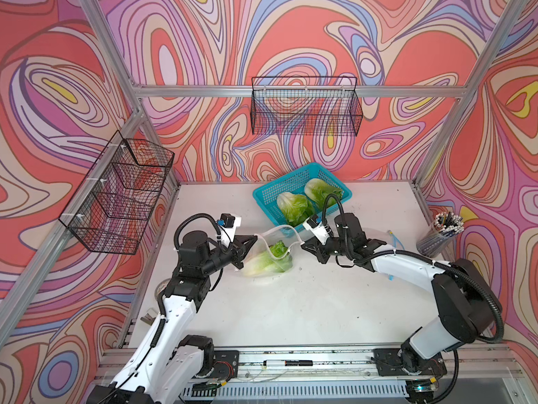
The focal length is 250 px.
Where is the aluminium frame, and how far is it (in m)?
(141, 111), 0.937 m
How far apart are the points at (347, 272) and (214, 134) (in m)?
0.771
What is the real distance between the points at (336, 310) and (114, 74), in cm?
107.0
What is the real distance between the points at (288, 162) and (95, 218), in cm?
76.1
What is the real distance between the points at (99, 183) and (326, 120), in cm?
80.6
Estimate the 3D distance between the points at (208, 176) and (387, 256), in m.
0.928
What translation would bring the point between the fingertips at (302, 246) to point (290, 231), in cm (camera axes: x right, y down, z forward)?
-4.0, -4.9, 0.7
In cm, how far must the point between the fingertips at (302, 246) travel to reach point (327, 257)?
10.4
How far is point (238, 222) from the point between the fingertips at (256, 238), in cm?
10.8
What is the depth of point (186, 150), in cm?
112.2
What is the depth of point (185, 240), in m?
0.591
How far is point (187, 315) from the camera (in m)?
0.527
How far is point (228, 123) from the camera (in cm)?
102.8
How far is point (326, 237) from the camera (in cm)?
78.3
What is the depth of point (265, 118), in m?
1.022
